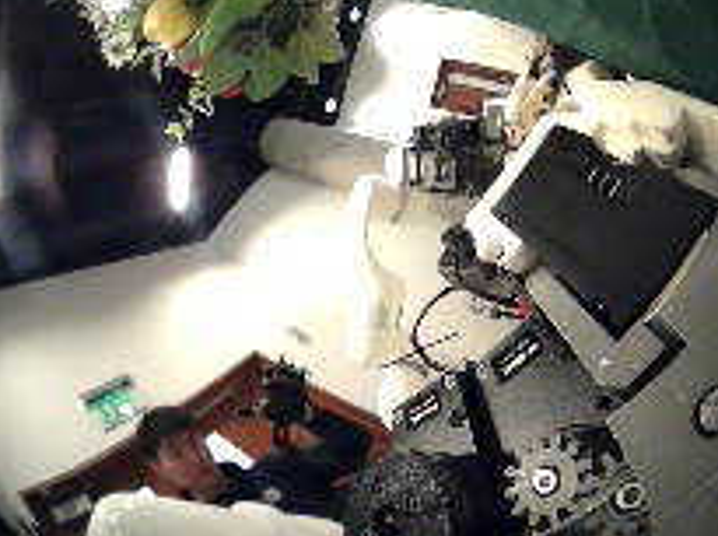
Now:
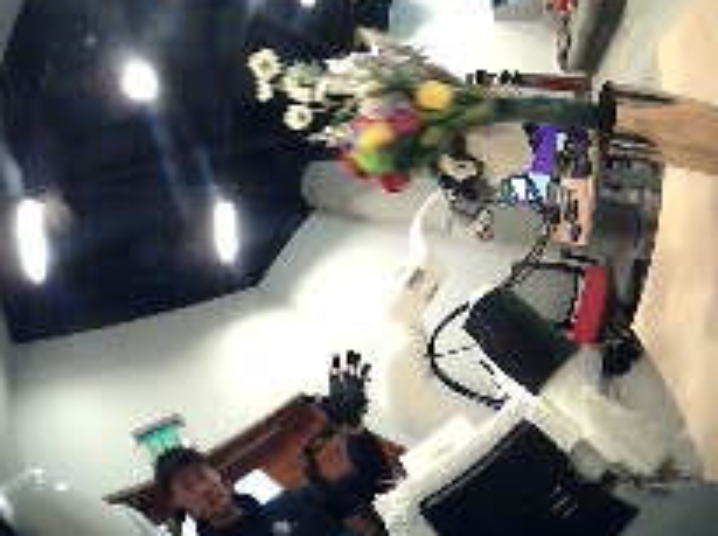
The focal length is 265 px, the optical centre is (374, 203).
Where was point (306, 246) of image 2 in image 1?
[259, 205]
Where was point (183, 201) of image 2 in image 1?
[144, 143]
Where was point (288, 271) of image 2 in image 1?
[239, 229]
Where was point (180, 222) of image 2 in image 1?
[138, 166]
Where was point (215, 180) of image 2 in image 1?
[176, 123]
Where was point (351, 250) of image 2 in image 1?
[308, 213]
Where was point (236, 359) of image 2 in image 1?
[186, 316]
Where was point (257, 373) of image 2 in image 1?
[208, 331]
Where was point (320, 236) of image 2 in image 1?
[274, 195]
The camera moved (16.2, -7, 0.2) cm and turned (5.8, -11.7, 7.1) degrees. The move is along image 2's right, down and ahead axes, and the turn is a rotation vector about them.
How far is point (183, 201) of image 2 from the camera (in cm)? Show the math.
Same point in image 1: (144, 143)
Lens distortion: too large to triangulate
Depth ≈ 245.7 cm
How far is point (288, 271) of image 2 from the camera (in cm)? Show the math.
Same point in image 1: (239, 229)
Lens distortion: too large to triangulate
Depth ≈ 319.0 cm
